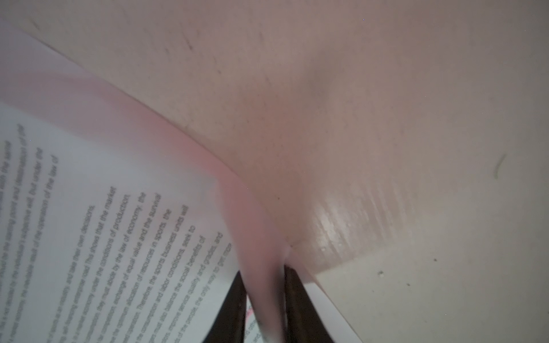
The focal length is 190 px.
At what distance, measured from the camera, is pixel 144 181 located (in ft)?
0.271

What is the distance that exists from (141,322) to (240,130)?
0.112 m

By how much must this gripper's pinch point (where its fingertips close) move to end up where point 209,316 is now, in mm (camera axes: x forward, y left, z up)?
(8, 28, -22)

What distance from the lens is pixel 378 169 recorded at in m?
0.079

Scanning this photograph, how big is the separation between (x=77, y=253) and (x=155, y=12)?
107mm

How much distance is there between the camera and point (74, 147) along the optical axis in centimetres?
7.9

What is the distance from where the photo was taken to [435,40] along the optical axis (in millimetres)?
67

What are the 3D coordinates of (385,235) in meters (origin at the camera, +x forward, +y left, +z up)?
(0.087, -0.055, -0.028)

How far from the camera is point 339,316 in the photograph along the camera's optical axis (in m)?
0.099

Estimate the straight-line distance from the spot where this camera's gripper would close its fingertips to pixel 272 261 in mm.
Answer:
15

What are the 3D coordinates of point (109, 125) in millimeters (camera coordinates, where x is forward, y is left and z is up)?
(77, 62, 17)

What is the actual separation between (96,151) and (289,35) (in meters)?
0.088

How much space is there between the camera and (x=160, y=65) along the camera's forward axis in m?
0.071

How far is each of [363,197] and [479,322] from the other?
9.4 centimetres

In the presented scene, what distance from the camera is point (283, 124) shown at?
0.246 feet

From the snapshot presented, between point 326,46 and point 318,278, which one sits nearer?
point 326,46

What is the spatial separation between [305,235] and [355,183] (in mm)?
30

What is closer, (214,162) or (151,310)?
(214,162)

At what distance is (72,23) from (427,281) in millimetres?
179

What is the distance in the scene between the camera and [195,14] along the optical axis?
0.218 ft

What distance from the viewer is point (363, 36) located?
6.7 cm

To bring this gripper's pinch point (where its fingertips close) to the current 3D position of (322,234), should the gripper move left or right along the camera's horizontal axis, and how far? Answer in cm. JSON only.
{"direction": "right", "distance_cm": 2.7}

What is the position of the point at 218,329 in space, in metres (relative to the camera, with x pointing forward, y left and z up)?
(0.061, 0.014, -0.047)

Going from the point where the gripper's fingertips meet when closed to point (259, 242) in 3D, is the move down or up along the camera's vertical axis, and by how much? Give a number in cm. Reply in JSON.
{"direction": "up", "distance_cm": 2.0}

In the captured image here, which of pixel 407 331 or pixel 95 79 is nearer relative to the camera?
pixel 95 79
